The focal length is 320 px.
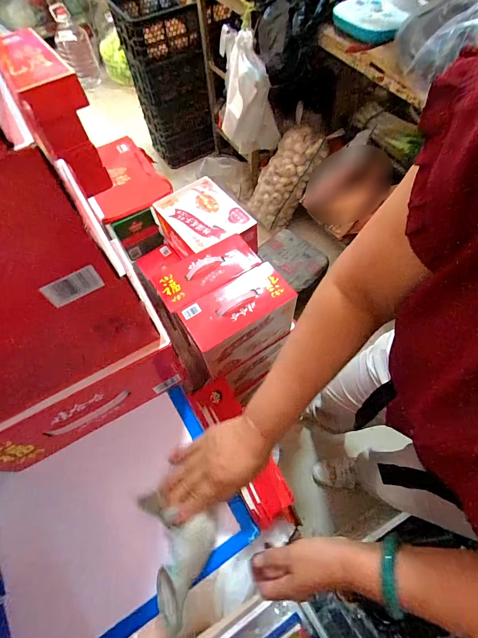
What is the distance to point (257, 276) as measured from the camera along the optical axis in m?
0.83

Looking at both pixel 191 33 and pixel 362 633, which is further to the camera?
pixel 191 33

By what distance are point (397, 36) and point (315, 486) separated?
1380mm

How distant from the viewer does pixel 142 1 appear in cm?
151.5

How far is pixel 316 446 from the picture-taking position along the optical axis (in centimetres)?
120.9

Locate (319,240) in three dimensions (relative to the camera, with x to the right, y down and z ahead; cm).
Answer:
(34.8, -33.6, 138.2)

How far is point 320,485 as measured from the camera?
43.56 inches

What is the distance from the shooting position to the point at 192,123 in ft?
6.39

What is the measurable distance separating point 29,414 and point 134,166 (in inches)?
41.43

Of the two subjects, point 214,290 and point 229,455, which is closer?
point 229,455

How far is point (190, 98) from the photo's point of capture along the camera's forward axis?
1811mm

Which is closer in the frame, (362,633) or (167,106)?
(362,633)

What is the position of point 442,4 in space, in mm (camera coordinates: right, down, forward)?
(486, -751, 768)

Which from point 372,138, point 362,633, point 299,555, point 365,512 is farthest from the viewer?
point 372,138

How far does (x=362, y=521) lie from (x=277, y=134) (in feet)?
5.42

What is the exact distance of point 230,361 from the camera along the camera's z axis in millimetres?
874

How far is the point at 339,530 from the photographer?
3.339 feet

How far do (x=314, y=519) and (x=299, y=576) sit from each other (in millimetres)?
794

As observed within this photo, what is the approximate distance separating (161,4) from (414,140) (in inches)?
54.99

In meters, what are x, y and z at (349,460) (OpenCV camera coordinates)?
(0.386, 0.491, 1.119)

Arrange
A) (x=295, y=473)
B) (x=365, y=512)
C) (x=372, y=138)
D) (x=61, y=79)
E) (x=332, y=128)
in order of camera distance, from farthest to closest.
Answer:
(x=332, y=128), (x=372, y=138), (x=295, y=473), (x=365, y=512), (x=61, y=79)

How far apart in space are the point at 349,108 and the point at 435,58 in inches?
38.94

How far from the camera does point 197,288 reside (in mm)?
804
